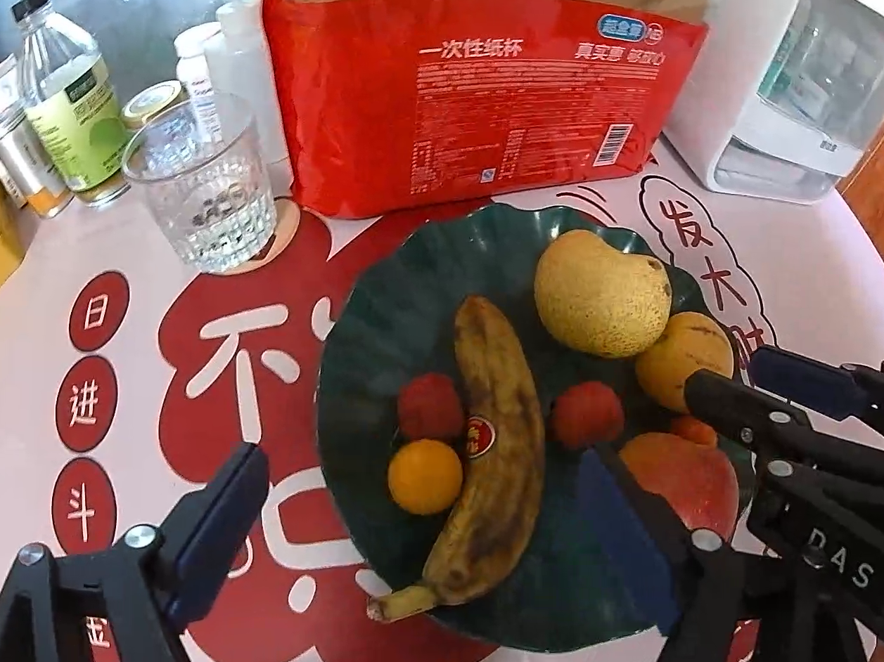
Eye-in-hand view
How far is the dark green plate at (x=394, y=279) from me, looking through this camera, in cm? The dark green plate at (x=394, y=279) lies at roughly 22.6 cm from the camera.
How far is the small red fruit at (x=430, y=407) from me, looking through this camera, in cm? The small red fruit at (x=430, y=407) lies at roughly 18.2 cm from the camera.
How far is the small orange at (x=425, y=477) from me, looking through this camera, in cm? The small orange at (x=425, y=477) lies at roughly 16.3 cm from the camera.
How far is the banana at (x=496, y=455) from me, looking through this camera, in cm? The banana at (x=496, y=455) lies at roughly 16.6 cm from the camera.
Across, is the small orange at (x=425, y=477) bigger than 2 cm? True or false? true
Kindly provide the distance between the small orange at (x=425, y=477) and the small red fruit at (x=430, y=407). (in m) From the small orange at (x=425, y=477) to the small red fruit at (x=430, y=407) it is 0.031 m.
